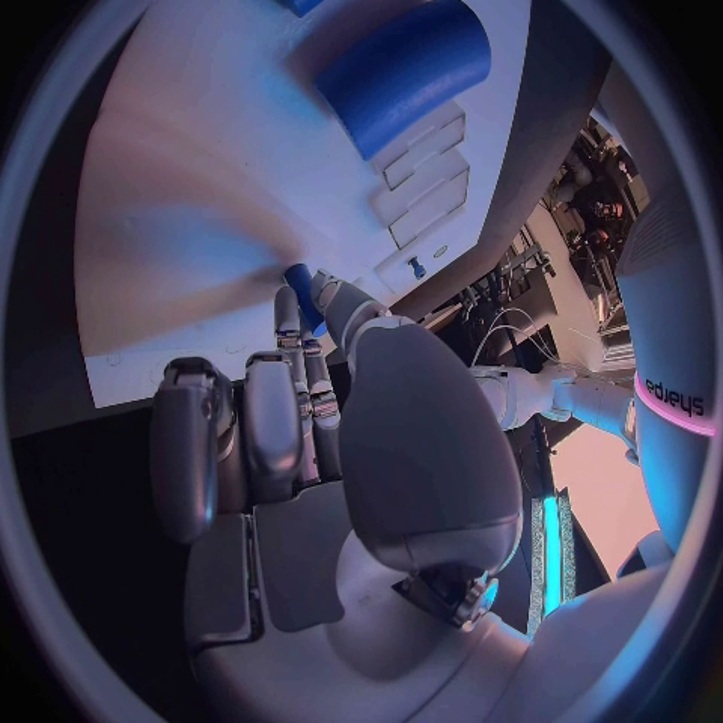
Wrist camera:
Of the surface at 369,247 and the surface at 491,371, the one farther from the camera is the surface at 491,371.
The surface at 532,405 lies at roughly 34 cm from the camera.
Between the surface at 232,222 and the surface at 532,405, the distance is 54 cm.
In camera coordinates, the surface at 476,186 has a depth of 15 cm.
When the surface at 302,210 and the surface at 518,413 are compared by distance to the camera, the closer is the surface at 302,210.
Relative to the camera, the surface at 232,222 sits at a depth of 8 cm.
Taking depth into account, the surface at 369,247 and the surface at 518,413 are 40 cm apart.
